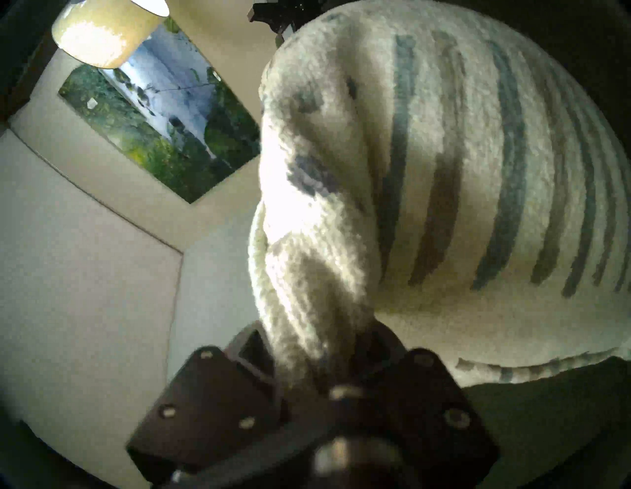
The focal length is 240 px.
Query: Estimate how far pixel (191, 71) lies from pixel (103, 391) in the physical scene. (Unit: metres) Number only.
Result: 1.86
Query: Estimate the true distance between pixel (161, 61) and pixel (101, 172). (Unit: metres) Number only.
Result: 0.90
Query: Range to pixel (229, 63)? (Unit: metres) Number only.
Result: 1.21
Query: Is the camera more than 0.63 metres away from pixel (246, 59)? Yes or no?
Result: Yes.
